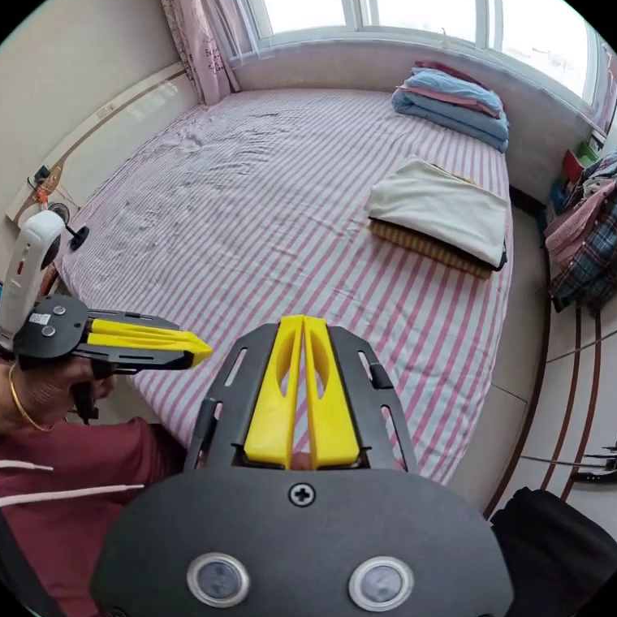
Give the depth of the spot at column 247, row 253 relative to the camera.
Approximately 70.3 cm
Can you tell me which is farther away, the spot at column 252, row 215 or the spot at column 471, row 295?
The spot at column 252, row 215
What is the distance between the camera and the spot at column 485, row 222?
Approximately 49.3 cm
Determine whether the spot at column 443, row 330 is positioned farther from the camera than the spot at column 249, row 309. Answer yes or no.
No
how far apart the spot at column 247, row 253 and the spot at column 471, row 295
Approximately 66.4 cm
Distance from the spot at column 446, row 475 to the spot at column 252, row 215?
Approximately 96.1 cm
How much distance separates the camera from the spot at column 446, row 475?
Approximately 36.2 cm
